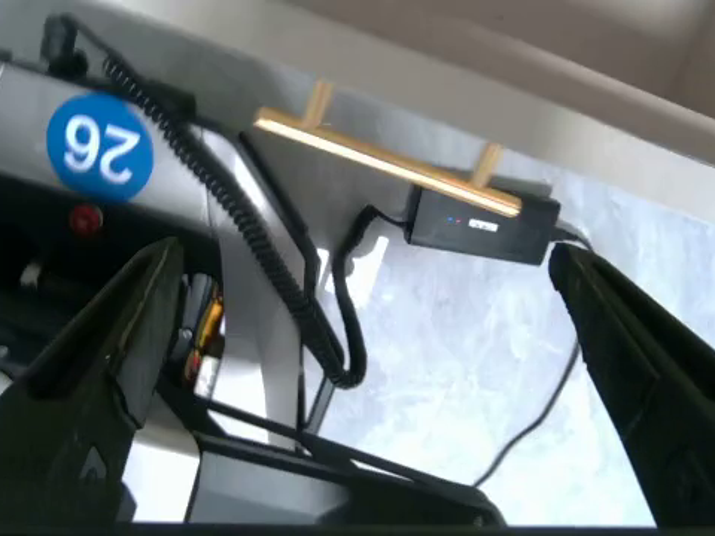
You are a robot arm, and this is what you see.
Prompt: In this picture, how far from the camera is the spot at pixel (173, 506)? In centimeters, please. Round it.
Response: 30

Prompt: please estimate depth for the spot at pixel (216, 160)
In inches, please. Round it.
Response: 17

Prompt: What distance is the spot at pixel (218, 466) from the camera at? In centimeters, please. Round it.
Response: 31

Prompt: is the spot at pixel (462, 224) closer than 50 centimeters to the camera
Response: nope

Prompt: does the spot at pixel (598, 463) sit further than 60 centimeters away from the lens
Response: yep

